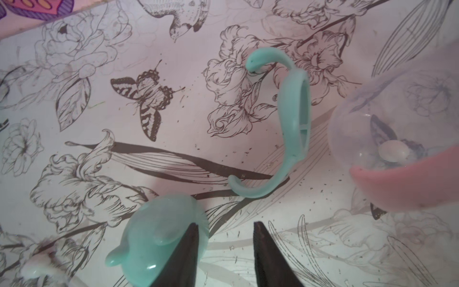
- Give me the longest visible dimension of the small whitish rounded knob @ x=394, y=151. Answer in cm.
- 2.7 centimetres.
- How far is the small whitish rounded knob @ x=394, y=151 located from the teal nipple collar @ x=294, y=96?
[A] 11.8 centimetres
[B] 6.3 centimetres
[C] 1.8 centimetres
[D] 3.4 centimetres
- A
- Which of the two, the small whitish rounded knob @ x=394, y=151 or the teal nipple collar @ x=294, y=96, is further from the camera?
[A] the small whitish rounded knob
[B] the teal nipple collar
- A
